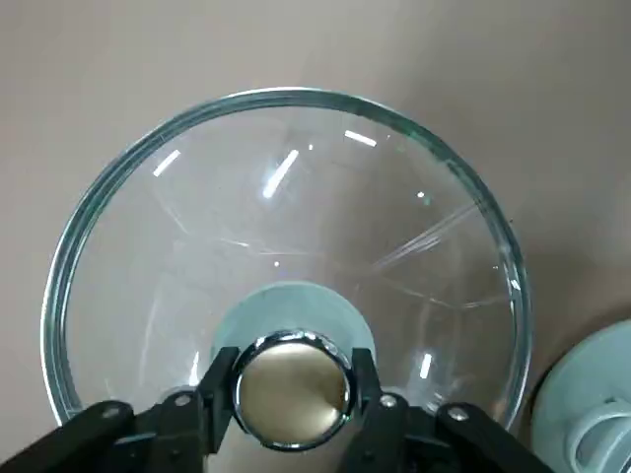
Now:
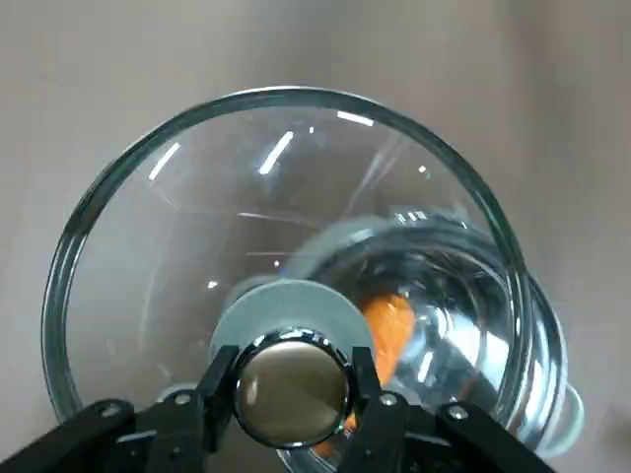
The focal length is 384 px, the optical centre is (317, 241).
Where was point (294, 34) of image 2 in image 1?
[602, 123]
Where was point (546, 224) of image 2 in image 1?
out of view
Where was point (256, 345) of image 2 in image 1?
moved
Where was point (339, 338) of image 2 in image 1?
moved
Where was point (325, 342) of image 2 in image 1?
moved
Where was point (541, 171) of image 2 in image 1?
out of view
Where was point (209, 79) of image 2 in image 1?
[505, 169]
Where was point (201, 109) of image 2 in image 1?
moved
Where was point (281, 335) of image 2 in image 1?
moved
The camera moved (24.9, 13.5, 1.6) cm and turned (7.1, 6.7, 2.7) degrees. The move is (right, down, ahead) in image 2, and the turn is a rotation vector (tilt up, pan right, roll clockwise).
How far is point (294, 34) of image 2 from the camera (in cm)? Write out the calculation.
Same point in image 1: (602, 123)
Lens distortion: small
Without the rotation = (602, 123) rotated by (-7.1, -6.7, -2.7) degrees = (527, 169)
Shift in x = 527 - 294 = 233 px
Pixels from centre = 527 - 317 = 210 px
Depth = (focal length * move right - pixels from centre * move ahead) / shift = (384 * 24.9 - 210 * 1.6) / 233 = (9561.6 - 336) / 233 = 9225.6 / 233 = 39.6 cm
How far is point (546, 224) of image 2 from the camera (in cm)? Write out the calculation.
Same point in image 1: out of view, so can't triangulate
Depth ~ 41.7 cm
